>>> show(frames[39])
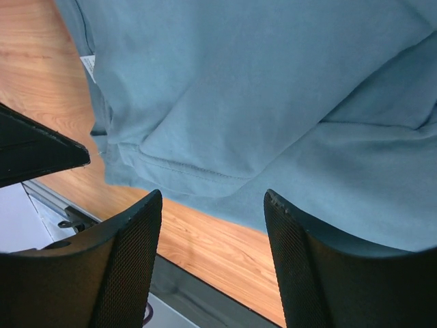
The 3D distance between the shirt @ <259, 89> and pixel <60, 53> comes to 22.9 centimetres.
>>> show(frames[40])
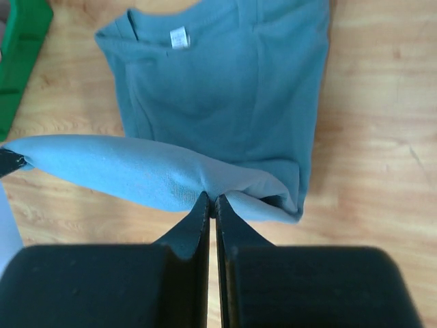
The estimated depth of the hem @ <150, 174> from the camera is 18.4 centimetres.
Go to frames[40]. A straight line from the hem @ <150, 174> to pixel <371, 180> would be 22.3 centimetres long.
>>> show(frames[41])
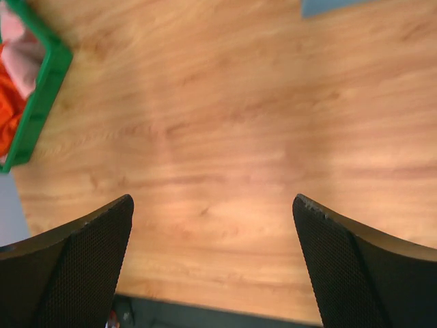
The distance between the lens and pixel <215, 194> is 47.6 centimetres.
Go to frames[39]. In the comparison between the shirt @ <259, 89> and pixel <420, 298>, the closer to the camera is pixel <420, 298>.
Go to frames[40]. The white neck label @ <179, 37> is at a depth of 31.4 centimetres.
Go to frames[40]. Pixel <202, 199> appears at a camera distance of 12.7 centimetres.
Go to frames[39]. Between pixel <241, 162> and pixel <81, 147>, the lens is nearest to pixel <241, 162>.
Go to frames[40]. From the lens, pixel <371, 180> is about 26.9 centimetres away.
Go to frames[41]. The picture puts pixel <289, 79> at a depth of 38.3 centimetres.
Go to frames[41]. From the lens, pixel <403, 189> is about 35.1 centimetres away.
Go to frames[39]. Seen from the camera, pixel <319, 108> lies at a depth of 13.8 centimetres.
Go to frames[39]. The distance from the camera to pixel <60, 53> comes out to 26.7 centimetres.
